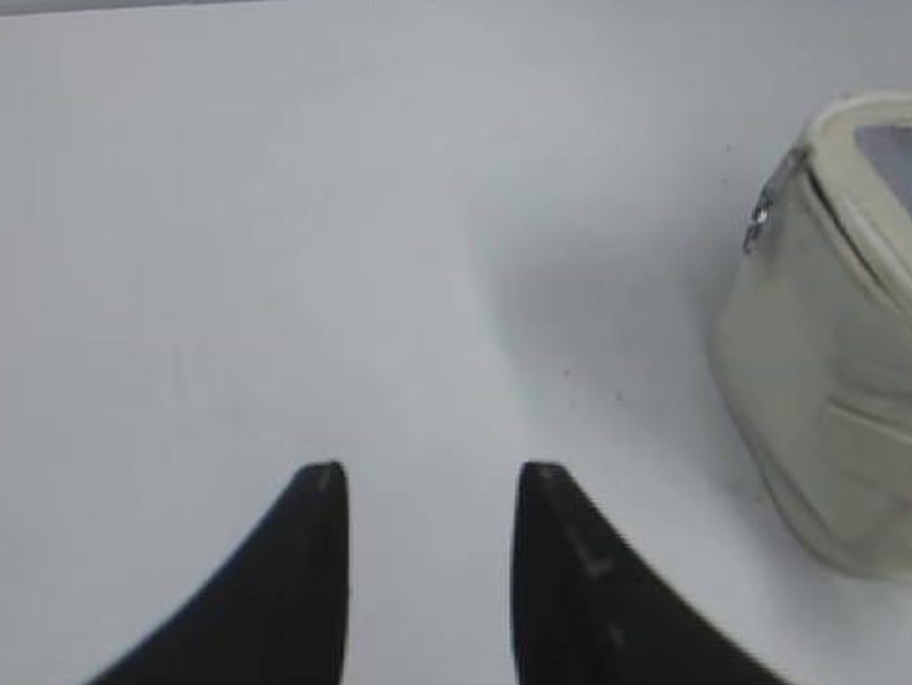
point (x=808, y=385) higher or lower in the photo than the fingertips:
higher
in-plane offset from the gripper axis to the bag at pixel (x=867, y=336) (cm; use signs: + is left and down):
[-16, 6]
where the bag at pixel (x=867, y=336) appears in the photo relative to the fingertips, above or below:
above
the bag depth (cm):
34
